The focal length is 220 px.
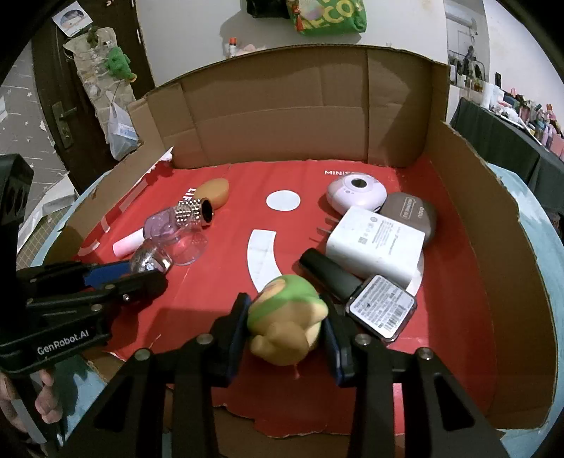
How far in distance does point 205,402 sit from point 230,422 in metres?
0.051

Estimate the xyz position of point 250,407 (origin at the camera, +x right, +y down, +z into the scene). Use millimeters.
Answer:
(-17, 85, 89)

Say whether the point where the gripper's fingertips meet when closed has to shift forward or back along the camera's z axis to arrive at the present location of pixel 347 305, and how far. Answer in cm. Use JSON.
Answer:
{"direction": "back", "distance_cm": 2.6}

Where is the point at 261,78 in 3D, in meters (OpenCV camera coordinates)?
(-0.022, -0.174, 0.177)

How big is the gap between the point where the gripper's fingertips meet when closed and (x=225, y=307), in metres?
0.040

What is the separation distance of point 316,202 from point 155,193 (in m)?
0.213

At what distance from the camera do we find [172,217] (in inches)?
6.99

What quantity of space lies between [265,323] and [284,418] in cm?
5.5

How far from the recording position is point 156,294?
138 mm

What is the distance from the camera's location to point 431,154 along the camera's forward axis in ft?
0.557

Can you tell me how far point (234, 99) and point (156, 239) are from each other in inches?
6.80

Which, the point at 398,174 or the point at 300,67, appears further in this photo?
the point at 398,174

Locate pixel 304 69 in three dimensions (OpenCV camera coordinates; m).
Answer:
(0.021, -0.173, 0.161)

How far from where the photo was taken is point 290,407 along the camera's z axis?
8.9 centimetres

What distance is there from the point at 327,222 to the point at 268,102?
0.484ft

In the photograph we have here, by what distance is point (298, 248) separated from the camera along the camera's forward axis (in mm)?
161

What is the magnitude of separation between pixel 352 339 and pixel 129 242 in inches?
8.05

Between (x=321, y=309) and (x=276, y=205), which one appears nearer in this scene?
(x=321, y=309)

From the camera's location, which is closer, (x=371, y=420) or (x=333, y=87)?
(x=371, y=420)

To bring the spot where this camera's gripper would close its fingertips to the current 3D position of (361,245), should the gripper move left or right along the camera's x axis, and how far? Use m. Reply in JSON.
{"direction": "right", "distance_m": 0.046}

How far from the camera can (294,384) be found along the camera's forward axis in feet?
0.324

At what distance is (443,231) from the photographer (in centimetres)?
13.5

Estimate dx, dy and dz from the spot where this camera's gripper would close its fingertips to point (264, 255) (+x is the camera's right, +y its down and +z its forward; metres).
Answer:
(-0.014, -0.028, 0.029)

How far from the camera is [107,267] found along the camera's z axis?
12.9 cm

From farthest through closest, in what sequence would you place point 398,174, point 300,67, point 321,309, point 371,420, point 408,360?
point 398,174
point 300,67
point 321,309
point 408,360
point 371,420

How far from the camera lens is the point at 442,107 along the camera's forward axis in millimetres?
128

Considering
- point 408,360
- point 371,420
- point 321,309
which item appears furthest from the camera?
point 321,309
